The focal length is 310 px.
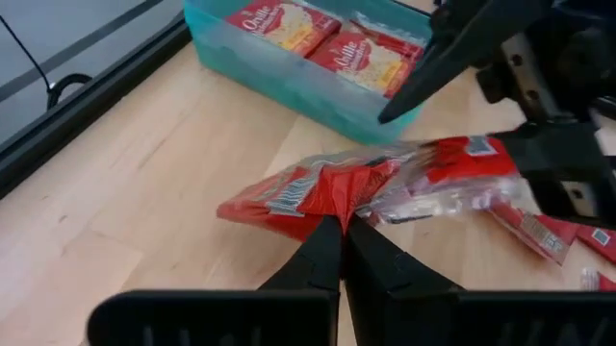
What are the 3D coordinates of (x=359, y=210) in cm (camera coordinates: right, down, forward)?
(1.7, 1.2, 10.7)

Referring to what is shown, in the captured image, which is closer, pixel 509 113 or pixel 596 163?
pixel 596 163

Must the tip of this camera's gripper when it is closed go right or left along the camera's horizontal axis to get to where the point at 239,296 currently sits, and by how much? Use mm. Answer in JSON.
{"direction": "left", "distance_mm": 18}

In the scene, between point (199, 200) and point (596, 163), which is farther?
point (199, 200)

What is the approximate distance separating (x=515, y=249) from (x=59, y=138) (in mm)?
401

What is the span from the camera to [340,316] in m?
0.220

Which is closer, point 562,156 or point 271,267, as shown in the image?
point 562,156

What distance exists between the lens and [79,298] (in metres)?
0.195

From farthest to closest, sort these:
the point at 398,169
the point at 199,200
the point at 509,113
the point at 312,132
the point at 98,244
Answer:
the point at 509,113
the point at 312,132
the point at 199,200
the point at 98,244
the point at 398,169

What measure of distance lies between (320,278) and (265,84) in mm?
286

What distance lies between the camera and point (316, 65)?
0.274m

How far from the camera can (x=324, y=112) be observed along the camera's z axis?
0.311 metres

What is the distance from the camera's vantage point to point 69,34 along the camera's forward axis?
60.63 inches

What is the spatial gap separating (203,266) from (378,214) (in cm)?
15.8

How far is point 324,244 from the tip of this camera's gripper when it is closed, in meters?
0.032

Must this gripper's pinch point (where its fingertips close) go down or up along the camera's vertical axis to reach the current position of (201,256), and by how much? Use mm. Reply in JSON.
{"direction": "down", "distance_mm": 39}

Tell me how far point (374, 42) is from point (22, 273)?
1.286 feet

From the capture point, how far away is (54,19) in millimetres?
1578

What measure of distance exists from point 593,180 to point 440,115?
0.231 metres

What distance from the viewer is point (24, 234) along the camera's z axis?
0.211 meters

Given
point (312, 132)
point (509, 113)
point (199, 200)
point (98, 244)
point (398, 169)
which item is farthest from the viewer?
point (509, 113)

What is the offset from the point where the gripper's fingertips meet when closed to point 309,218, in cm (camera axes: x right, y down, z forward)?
(-1.1, -0.4, 0.3)

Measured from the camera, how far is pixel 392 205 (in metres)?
0.114

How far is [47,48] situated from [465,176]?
195.7 cm

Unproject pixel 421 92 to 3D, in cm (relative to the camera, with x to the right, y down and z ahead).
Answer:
(5.0, -3.8, 14.1)

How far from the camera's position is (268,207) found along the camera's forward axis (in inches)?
5.09

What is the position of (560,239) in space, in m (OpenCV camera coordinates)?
(0.228, 0.058, 0.282)
